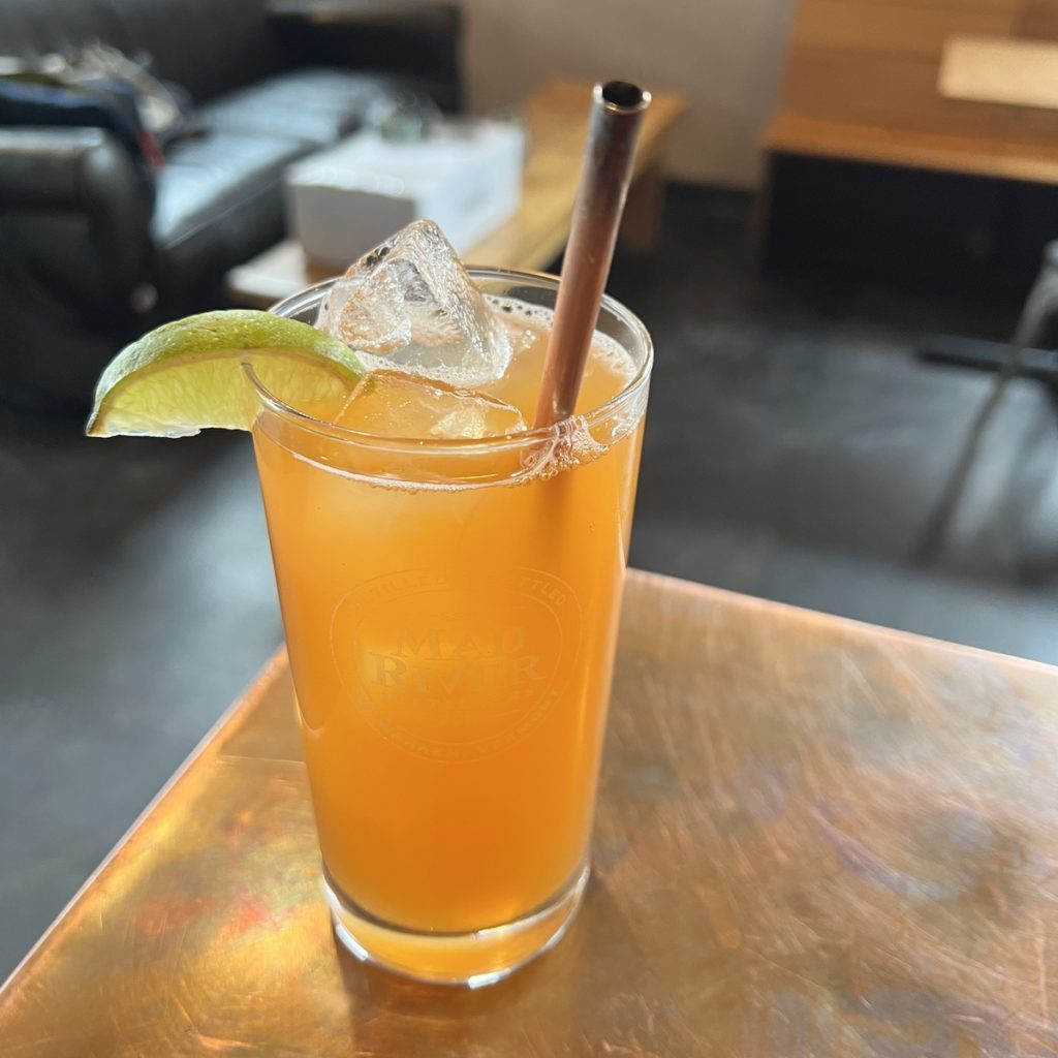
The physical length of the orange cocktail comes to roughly 139 mm.
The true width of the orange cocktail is 64 mm.
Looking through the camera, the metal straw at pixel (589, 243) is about 270 mm away.
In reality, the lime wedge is 22 mm wide.
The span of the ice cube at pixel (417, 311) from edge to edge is 29 mm.
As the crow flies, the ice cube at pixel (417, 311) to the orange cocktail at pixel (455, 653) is 75 mm.
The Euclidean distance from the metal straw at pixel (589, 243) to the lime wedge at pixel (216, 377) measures 78 mm.
